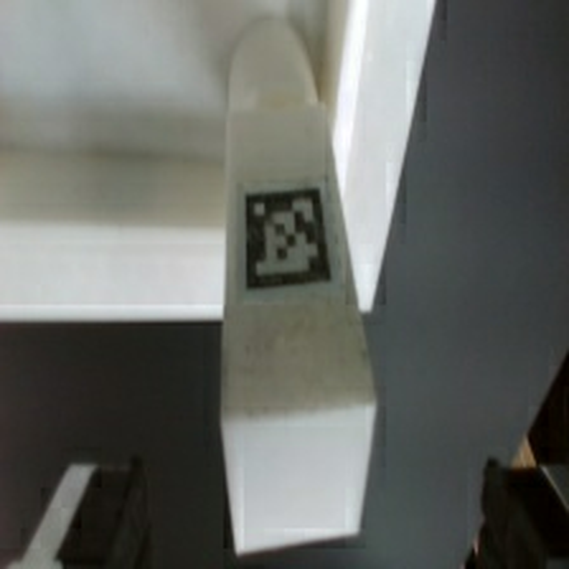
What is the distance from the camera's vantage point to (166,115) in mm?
155

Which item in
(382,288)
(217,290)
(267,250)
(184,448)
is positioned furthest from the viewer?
(184,448)

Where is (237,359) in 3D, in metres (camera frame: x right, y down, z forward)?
(-0.011, 0.009, 0.083)

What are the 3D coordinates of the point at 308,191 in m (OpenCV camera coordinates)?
(0.005, -0.013, 0.106)

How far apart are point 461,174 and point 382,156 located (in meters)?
0.064

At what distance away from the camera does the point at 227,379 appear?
0.266ft

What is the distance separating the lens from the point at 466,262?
0.206 m

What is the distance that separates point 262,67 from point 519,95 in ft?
0.372

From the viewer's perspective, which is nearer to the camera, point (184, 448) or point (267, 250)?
point (267, 250)

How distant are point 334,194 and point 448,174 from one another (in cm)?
9.9

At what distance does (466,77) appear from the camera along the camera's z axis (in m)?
0.165

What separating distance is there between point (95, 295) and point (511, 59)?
0.173m

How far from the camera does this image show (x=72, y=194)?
149mm

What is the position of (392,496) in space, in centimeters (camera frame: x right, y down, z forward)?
(7.4, 8.6, 28.5)

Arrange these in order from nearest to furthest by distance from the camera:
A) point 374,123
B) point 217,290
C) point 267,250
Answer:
point 267,250 < point 374,123 < point 217,290

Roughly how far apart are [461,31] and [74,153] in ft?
0.502

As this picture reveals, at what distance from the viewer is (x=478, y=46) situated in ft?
0.526

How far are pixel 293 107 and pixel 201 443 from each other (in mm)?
153

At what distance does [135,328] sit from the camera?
0.198m

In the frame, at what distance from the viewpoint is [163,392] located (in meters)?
0.218

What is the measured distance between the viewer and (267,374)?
0.268 ft

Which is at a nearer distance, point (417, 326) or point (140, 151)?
point (140, 151)

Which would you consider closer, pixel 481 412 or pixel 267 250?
pixel 267 250
